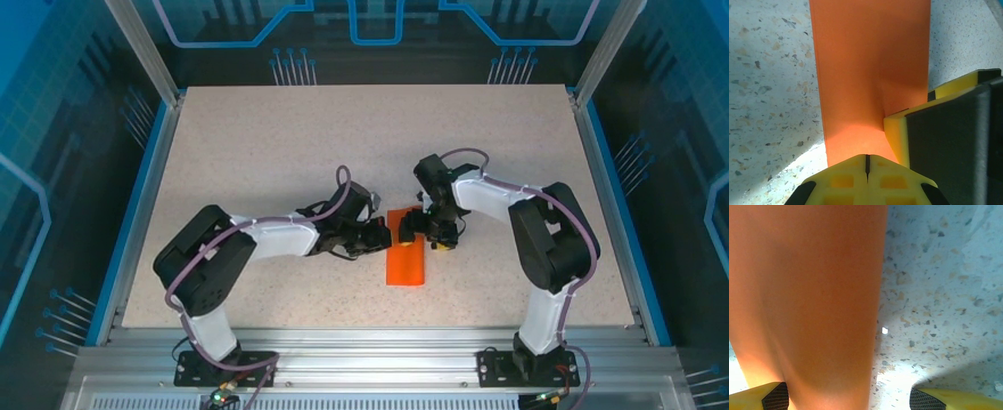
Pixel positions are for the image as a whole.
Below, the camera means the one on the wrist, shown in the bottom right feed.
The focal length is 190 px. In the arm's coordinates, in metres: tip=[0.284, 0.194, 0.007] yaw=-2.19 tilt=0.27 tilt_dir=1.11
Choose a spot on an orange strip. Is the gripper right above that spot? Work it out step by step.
Orange strip: at (802, 291)
Where the gripper would land: (853, 391)
Gap right in the image ≈ -0.019 m
Gap up in the image ≈ 0.051 m
Image right, in the arm's axes = (cos(yaw), sin(yaw)) = (cos(-2.19), sin(-2.19)) = (-0.580, -0.814)
Image up, in the arm's axes = (-sin(yaw), cos(yaw)) = (0.814, -0.580)
Move = gap right × image right + gap up × image up = -0.019 × (-0.580, -0.814) + 0.051 × (0.814, -0.580) = (0.053, -0.014) m
Goal = tip + move = (0.284, 0.194) + (0.053, -0.014) = (0.337, 0.180) m
Distance to move = √(0.053² + (-0.014)²) = 0.055 m
Lined up (within 0.02 m)? 0.055 ≥ 0.02, so no
